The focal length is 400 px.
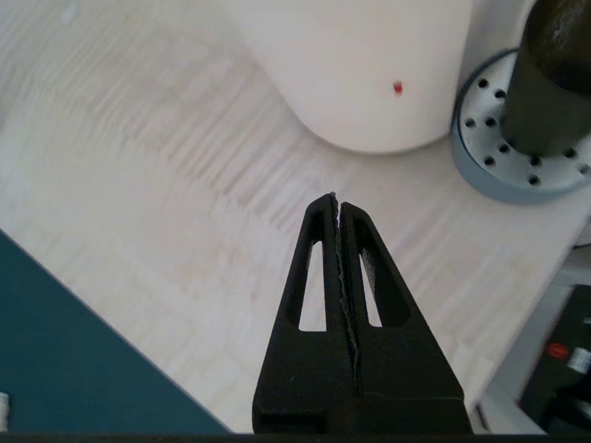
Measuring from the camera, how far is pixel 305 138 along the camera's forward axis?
16.03 inches

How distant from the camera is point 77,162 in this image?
1.586 feet

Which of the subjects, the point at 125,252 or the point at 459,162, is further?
the point at 125,252

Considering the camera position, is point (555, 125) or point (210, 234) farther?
point (210, 234)

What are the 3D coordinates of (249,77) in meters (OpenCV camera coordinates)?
(-0.051, -0.157, 0.439)

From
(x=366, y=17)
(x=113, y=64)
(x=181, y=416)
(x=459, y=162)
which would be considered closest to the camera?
(x=366, y=17)

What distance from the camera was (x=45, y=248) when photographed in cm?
47.4

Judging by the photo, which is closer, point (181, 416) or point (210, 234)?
point (210, 234)

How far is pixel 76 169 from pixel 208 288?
0.232 m

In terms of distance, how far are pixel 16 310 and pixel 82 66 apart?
0.617m

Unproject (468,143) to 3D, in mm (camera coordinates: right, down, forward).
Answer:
(135, -61, 312)

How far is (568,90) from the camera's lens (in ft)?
0.651

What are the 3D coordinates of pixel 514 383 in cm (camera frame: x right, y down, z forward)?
(44.0, 32.4, 79.4)

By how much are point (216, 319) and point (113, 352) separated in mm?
465

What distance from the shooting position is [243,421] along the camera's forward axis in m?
0.372

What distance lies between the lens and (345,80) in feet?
0.822

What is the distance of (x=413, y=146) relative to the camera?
34.6 cm

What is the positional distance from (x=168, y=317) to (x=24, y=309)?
63.3cm

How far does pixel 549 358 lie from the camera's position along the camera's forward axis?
78.1cm

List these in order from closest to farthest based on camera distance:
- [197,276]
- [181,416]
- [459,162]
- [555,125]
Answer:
[555,125] → [459,162] → [197,276] → [181,416]

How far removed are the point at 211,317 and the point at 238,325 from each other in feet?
0.099

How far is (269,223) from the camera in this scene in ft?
1.318

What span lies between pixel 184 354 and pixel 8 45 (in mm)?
499
